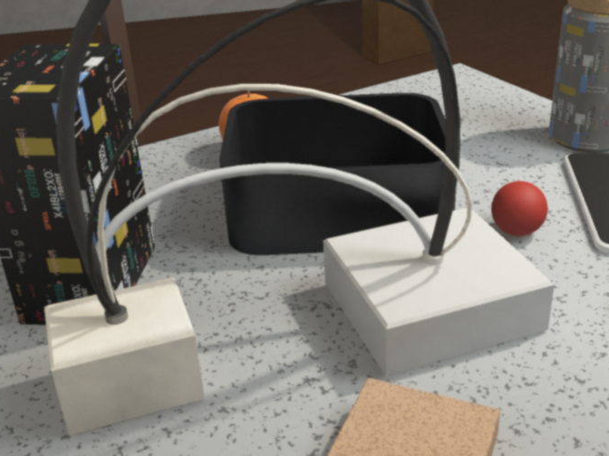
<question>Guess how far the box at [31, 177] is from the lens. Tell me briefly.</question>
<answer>Roughly 479 mm from the viewpoint.</answer>
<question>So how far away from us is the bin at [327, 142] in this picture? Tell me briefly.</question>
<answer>About 707 mm.</answer>
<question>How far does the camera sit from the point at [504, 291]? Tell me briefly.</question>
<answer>The camera is 477 mm from the point at [504, 291].</answer>
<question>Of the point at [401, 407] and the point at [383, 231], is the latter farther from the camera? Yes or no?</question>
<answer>Yes</answer>
